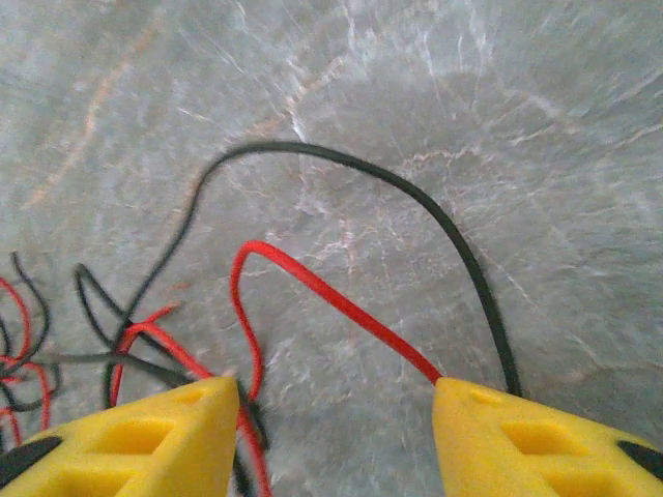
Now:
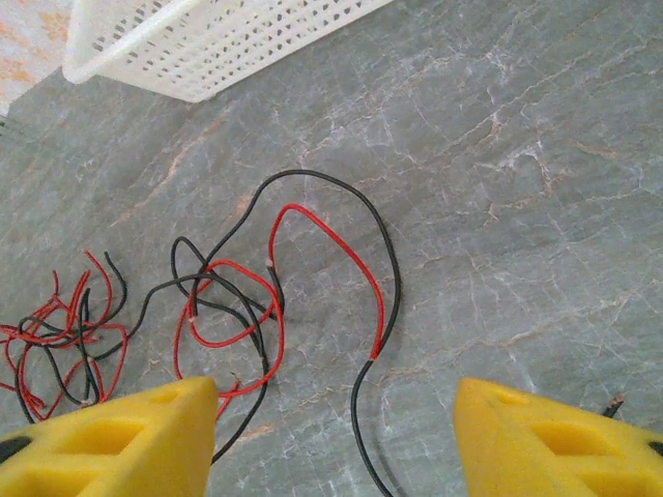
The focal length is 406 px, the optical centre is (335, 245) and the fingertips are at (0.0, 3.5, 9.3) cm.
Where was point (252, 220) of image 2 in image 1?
[212, 220]
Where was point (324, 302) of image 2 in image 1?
[346, 405]
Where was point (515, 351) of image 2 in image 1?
out of view
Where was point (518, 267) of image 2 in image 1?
out of view
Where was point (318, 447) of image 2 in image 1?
out of view
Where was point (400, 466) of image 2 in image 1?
out of view
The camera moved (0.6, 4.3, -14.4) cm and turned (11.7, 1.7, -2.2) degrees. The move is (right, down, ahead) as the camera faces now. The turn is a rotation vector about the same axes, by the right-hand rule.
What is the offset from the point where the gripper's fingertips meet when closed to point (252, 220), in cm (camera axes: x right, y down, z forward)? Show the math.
Match in image 1: (212, 220)
Lens distortion: small
With the camera's turn undone = (212, 220) rotated by (-11.7, -1.7, 2.2) degrees = (197, 298)
Parallax in y = 298 - 220 = 78 px
Pixels from centre = 298 - 245 = 53 px
Depth = (focal length · move down - pixels from centre · move ahead) / parallax = (406 · 4.3 - 53 · (-14.4)) / 78 = (1745.8 - (-763.2)) / 78 = 2509 / 78 = 32.2 cm
Right of the camera = (x - centre x) · depth / focal length = (252 - 335) · 32.2 / 406 = -6.6 cm
Down from the camera = (y - centre y) · depth / focal length = (220 - 245) · 32.2 / 406 = -2.0 cm
From the fingertips = (right, down, depth) - fingertips = (-6.6, -2.0, 32.2) - (0.0, 3.5, 9.3) = (-6.6, -5.5, 22.9) cm
Would closing now pinch that exact spot? no
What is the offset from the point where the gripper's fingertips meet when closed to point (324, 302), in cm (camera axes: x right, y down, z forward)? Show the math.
Match in image 1: (346, 405)
Lens distortion: small
With the camera's turn undone = (346, 405) rotated by (-11.7, -1.7, 2.2) degrees = (326, 511)
Parallax in y = 511 - 302 = 209 px
Pixels from centre = 511 - 245 = 266 px
Depth = (focal length · move down - pixels from centre · move ahead) / parallax = (406 · 4.3 - 266 · (-14.4)) / 209 = (1745.8 - (-3830.4)) / 209 = 5576.2 / 209 = 26.7 cm
Right of the camera = (x - centre x) · depth / focal length = (324 - 335) · 26.7 / 406 = -0.7 cm
Down from the camera = (y - centre y) · depth / focal length = (302 - 245) · 26.7 / 406 = 3.7 cm
From the fingertips = (right, down, depth) - fingertips = (-0.7, 3.7, 26.7) - (0.0, 3.5, 9.3) = (-0.7, 0.2, 17.4) cm
Would closing now pinch that exact spot? no
